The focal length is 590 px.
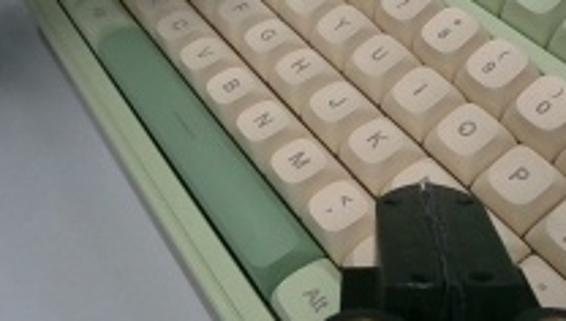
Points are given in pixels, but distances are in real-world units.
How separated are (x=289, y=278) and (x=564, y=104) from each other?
79 millimetres

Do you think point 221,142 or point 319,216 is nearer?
point 319,216

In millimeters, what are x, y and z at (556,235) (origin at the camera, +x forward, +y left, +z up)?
(124, -61, -17)

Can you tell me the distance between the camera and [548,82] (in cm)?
14.3

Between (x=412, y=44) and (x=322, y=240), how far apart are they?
0.07m

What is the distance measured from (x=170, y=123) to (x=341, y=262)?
2.83 inches

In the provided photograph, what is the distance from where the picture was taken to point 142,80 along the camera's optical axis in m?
0.20

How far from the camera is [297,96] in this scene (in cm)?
17.4

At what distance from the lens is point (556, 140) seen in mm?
137

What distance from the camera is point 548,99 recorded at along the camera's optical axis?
0.462 ft

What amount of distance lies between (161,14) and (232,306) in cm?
11.1

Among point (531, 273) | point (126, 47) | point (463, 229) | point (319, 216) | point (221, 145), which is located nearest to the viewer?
point (463, 229)

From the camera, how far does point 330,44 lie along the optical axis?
0.18 m

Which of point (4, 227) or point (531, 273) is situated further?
point (4, 227)

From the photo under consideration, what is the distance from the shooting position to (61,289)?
0.19m

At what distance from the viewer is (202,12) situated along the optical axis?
0.701 feet

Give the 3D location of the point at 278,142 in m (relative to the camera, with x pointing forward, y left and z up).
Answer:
(0.165, 0.000, 0.005)

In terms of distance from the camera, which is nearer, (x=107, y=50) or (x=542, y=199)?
(x=542, y=199)

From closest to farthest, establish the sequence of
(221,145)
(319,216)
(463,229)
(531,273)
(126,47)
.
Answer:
(463,229) < (531,273) < (319,216) < (221,145) < (126,47)

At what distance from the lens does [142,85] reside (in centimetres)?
19.7

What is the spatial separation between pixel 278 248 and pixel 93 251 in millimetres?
78

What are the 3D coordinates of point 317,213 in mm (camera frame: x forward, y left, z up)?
(147, -9, -13)

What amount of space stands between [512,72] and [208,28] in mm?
102
